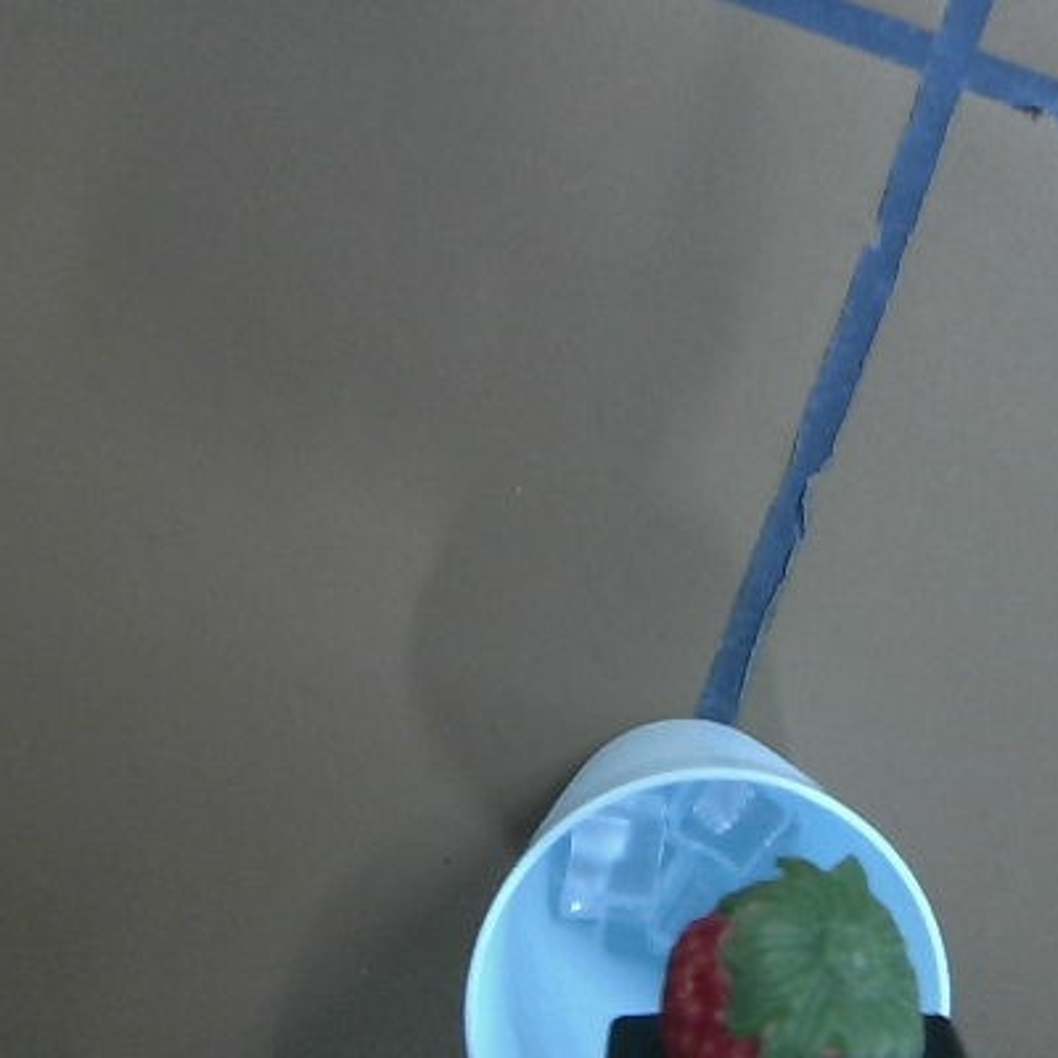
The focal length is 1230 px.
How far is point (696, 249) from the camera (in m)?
0.279
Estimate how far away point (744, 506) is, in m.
0.279
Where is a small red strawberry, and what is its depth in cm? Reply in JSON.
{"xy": [794, 972], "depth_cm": 13.7}
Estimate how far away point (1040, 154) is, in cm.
28.4
